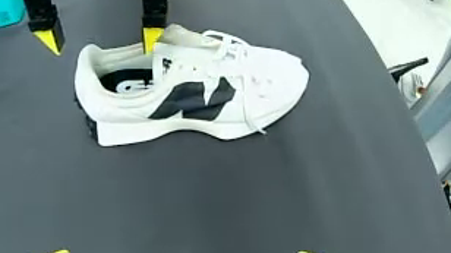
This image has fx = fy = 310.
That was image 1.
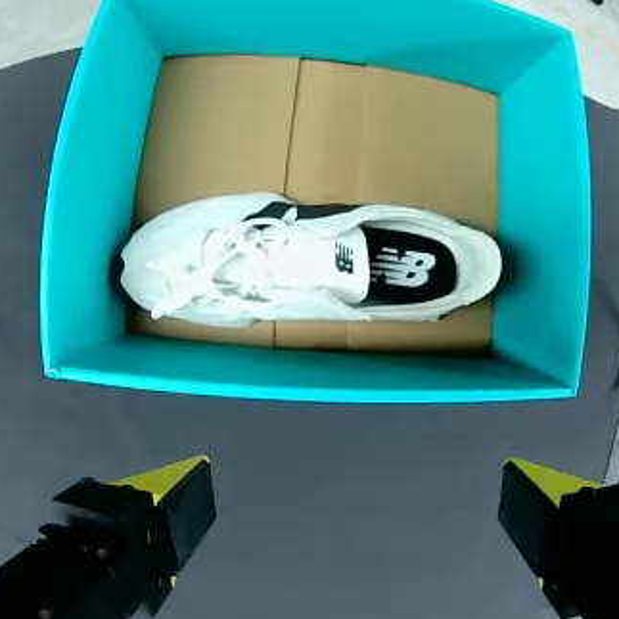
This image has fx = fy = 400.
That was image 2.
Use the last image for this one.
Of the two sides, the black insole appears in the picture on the right.
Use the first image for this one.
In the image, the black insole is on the left.
